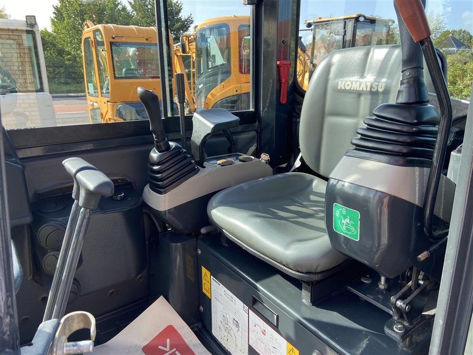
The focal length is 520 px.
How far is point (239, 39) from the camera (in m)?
2.06
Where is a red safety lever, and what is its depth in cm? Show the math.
Pixel: (283, 79)
Endpoints: (283, 103), (284, 60)
Apparent size = √((284 − 283)² + (103 − 60)²) = 43 px
Actual size ≈ 16.4 cm
Distance = focal length × actual size / apparent size = 520 × 16.4 / 43 = 198.3 cm
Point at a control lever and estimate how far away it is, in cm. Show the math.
Pixel: (69, 231)
Endpoints: (50, 319), (79, 158)
Apparent size = √((79 − 50)² + (319 − 158)²) = 164 px
Actual size ≈ 34.6 cm
Distance = focal length × actual size / apparent size = 520 × 34.6 / 164 = 109.7 cm
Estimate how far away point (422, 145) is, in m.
1.11
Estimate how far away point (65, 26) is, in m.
1.62
